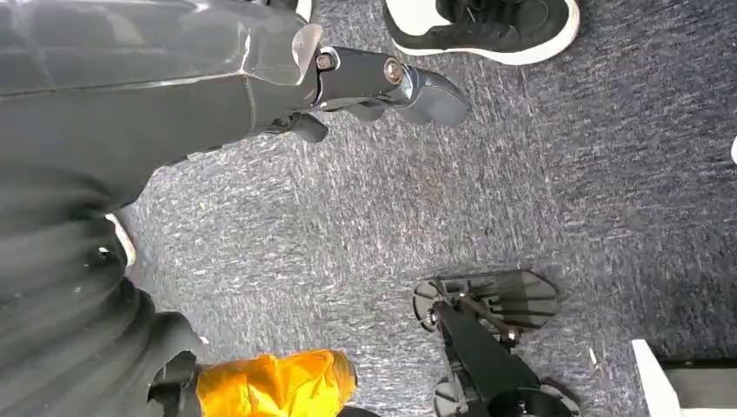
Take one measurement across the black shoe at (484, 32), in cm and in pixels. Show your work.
Real size ≈ 26.3 cm
Edge pixels: (389, 32), (576, 32)
Size in the image = 576 - 389 = 187 px
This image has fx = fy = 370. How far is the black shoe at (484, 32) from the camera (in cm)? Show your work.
Distance from the camera = focal length * real size / size in the image = 370 * 26.3 / 187 = 52.0 cm
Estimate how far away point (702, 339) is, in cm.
48.8
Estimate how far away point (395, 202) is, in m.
0.68
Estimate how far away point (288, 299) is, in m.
0.82
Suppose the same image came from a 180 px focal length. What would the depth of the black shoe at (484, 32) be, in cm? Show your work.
Distance from the camera = focal length * real size / size in the image = 180 * 26.3 / 187 = 25.3 cm
